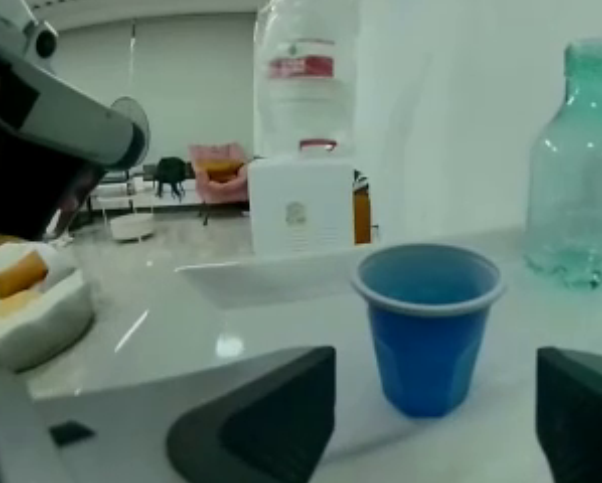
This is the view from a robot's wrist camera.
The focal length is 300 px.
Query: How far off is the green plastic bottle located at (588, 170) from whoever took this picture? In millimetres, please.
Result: 175 mm or so.
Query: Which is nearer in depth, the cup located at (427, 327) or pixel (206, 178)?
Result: That's the cup located at (427, 327).
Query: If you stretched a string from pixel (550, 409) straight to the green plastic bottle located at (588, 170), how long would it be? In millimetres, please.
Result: About 235 mm, straight-line.
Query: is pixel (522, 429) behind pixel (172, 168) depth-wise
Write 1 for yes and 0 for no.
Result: 0
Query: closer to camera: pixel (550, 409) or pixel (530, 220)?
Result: Pixel (550, 409) sits closer.
